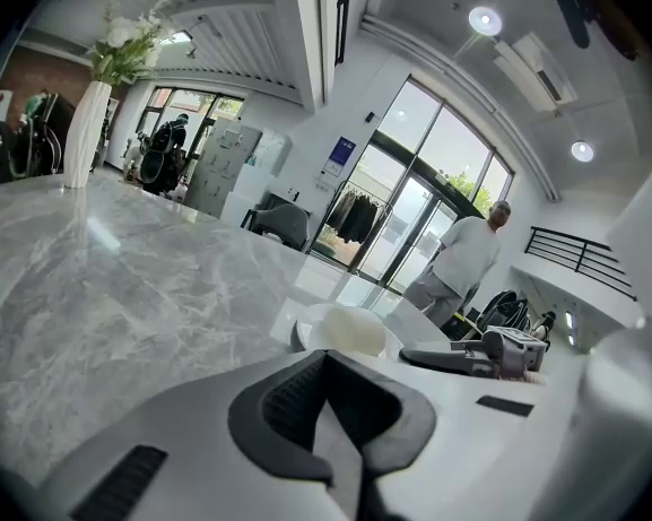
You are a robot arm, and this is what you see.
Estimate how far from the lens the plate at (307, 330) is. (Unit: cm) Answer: 20.7
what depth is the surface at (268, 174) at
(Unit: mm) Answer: 2432
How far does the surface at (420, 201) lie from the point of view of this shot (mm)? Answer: 3245
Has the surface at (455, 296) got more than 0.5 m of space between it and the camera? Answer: yes
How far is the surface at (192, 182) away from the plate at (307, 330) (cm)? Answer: 351.2
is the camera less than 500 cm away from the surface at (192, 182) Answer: yes
